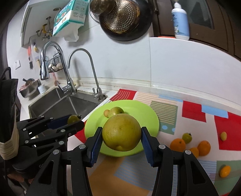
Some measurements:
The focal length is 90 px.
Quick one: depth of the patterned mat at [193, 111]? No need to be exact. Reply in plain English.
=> The estimated depth of the patterned mat at [193, 111] from the camera is 27 cm.
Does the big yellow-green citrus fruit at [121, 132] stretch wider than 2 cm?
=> yes
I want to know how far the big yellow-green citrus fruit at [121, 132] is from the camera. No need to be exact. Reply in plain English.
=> From the lens, the big yellow-green citrus fruit at [121, 132] is about 9 cm away.
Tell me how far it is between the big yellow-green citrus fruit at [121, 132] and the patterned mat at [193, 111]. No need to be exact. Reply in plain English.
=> From the big yellow-green citrus fruit at [121, 132] to the patterned mat at [193, 111] it is 32 cm.
